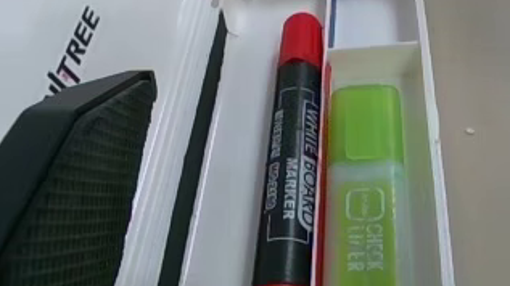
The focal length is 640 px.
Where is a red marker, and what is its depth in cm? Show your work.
Position in the image: (285, 166)
Endpoints: (265, 166), (317, 170)
Apparent size = √((317 - 265)² + (170 - 166)²) = 52 px
Physical size ≈ 1.8 cm
Depth = focal length · physical size / apparent size = 640 · 1.8 / 52 = 22.2 cm
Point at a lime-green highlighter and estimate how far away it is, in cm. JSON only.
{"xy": [370, 251], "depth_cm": 19.3}
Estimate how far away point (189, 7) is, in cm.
25.0
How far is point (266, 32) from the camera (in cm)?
27.6
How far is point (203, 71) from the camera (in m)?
0.245
